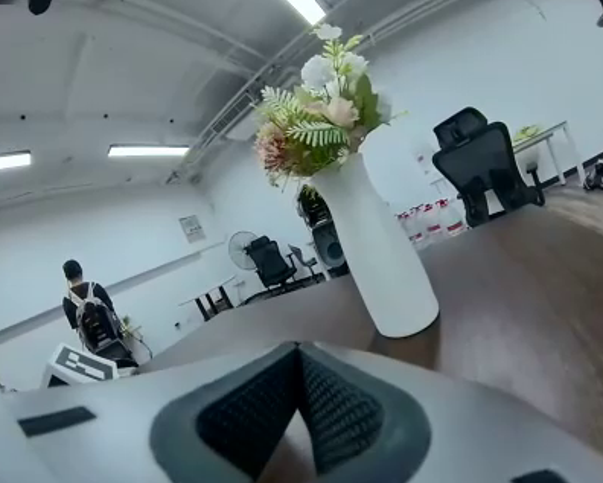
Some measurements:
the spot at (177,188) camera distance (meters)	4.08
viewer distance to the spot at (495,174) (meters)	1.10
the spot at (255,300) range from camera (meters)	4.40
